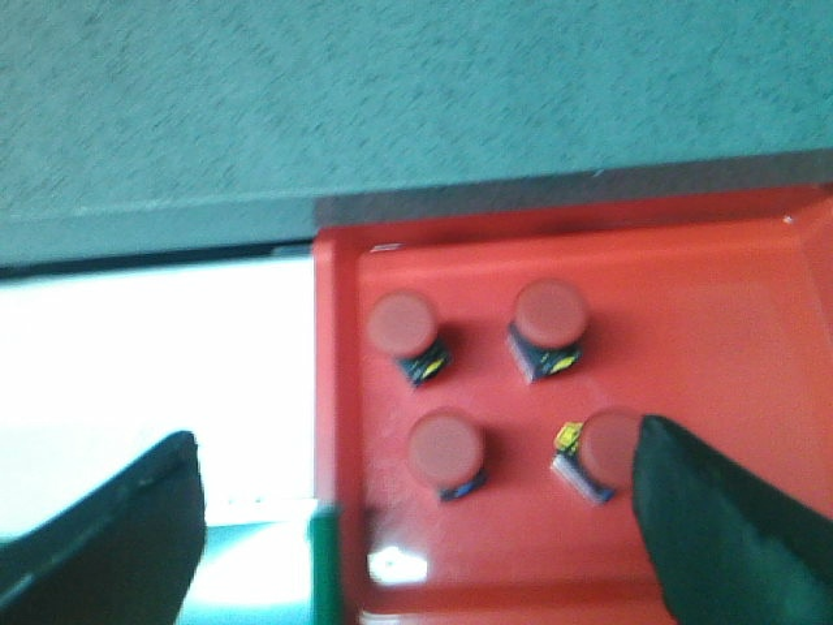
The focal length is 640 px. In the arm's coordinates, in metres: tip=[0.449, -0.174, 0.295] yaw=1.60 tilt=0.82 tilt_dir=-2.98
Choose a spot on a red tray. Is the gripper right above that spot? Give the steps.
Red tray: at (707, 289)
Going straight down, the gripper lands at: (494, 563)
Offset right in the picture ≈ 0.147 m
Offset up in the picture ≈ 0.153 m
Picture right, in the arm's axes = (cos(yaw), sin(yaw)) = (cos(1.60), sin(1.60)) = (-0.029, 1.000)
Picture up, in the arm's axes = (-sin(yaw), cos(yaw)) = (-1.000, -0.029)
Move = offset right * picture right + offset up * picture up = 0.147 * (-0.029, 1.000) + 0.153 * (-1.000, -0.029) = (-0.157, 0.143) m
Target = tip + move = (0.449, -0.174) + (-0.157, 0.143) = (0.292, -0.031) m
Distance to move = sqrt((-0.157)^2 + 0.143^2) = 0.212 m
Lined up (within 0.02 m)? 0.212 >= 0.02, so no
